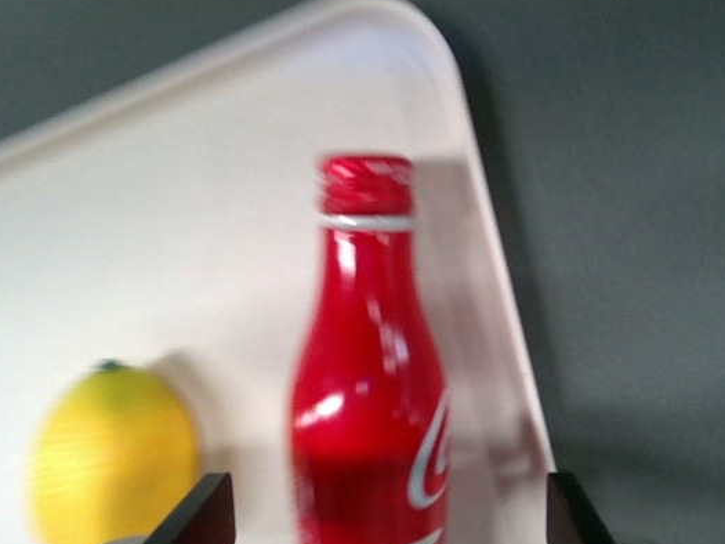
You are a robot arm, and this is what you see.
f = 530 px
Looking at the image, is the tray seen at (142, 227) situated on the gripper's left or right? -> left
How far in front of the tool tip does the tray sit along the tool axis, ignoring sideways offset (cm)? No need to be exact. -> 7
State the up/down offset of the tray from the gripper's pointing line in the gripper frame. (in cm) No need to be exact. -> 7 up
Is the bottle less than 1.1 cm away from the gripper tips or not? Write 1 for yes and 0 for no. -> 0
